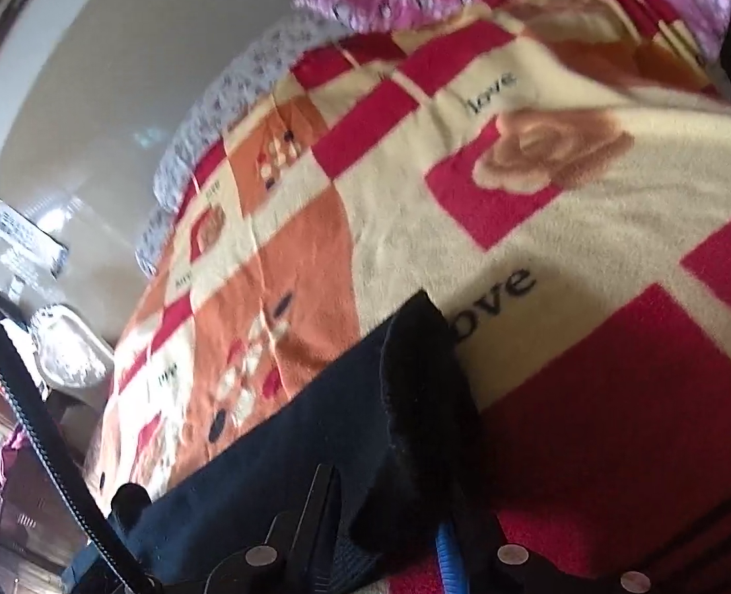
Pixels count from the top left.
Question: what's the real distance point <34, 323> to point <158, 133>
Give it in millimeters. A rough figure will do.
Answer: Looks like 1055 millimeters.

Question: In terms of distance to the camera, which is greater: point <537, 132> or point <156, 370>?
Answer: Point <156, 370>, I'd say.

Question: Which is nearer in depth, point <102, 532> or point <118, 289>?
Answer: Point <102, 532>, I think.

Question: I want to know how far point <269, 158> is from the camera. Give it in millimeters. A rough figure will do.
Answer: Somewhere near 886 millimeters.

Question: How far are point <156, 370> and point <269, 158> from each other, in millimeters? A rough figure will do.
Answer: My estimate is 553 millimeters.

